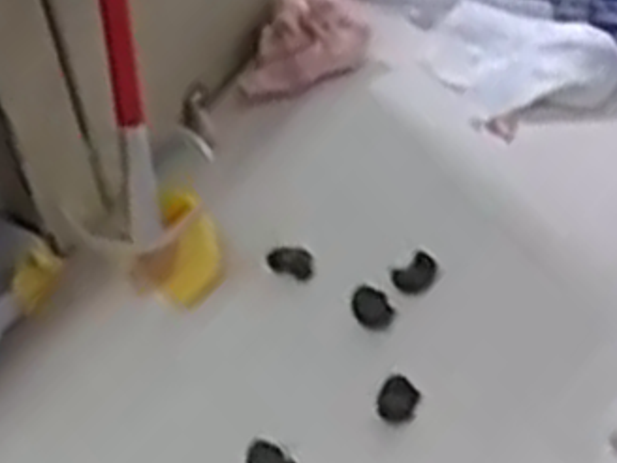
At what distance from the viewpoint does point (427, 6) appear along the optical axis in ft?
1.405

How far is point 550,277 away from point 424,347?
37 mm

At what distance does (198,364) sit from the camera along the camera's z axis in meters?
0.362

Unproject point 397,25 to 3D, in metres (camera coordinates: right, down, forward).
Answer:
(0.026, -0.059, 0.427)

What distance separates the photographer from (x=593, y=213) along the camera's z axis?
1.241 ft

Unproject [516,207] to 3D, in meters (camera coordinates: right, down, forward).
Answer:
(0.053, -0.006, 0.378)

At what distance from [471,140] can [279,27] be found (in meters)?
0.063

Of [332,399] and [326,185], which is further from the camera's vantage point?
[326,185]

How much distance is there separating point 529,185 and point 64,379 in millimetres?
126

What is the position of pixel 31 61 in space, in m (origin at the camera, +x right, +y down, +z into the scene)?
(-0.063, -0.039, 0.344)

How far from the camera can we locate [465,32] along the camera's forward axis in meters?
0.417

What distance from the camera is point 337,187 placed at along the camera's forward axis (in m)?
0.390

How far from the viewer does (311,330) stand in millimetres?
365

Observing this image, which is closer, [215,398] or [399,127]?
[215,398]

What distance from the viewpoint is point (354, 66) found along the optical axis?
41.4 cm

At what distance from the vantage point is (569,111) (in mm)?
396

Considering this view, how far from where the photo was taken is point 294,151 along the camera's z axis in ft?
1.308

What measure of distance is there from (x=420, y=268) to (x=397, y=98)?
6.3 centimetres

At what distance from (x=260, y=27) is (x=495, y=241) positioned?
0.096 metres

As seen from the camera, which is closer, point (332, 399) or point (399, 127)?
point (332, 399)
